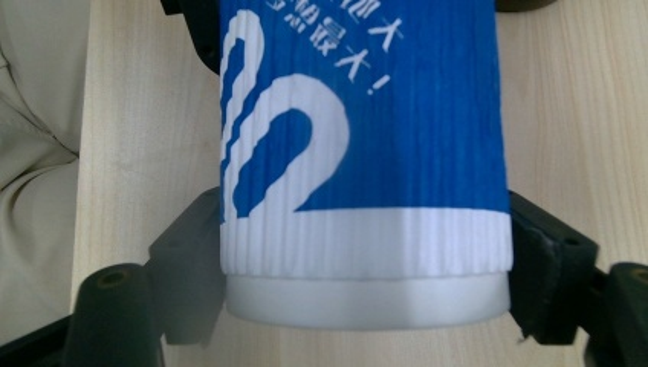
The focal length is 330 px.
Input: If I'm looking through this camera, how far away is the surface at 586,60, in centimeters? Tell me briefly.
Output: Relative to the camera, the surface at 586,60 sits at a depth of 20.7 cm.
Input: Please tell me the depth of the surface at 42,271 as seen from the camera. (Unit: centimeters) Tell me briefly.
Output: The depth of the surface at 42,271 is 23.3 cm.
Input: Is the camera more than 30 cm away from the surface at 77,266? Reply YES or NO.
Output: NO.
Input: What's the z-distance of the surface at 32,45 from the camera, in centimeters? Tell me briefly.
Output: In this image, the depth of the surface at 32,45 is roughly 27.4 cm.
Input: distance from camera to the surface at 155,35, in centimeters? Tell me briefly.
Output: From the lens, the surface at 155,35 is about 19.5 cm away.
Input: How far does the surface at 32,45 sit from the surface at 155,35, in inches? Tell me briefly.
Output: The 3D distance between the surface at 155,35 and the surface at 32,45 comes to 6.4 in.
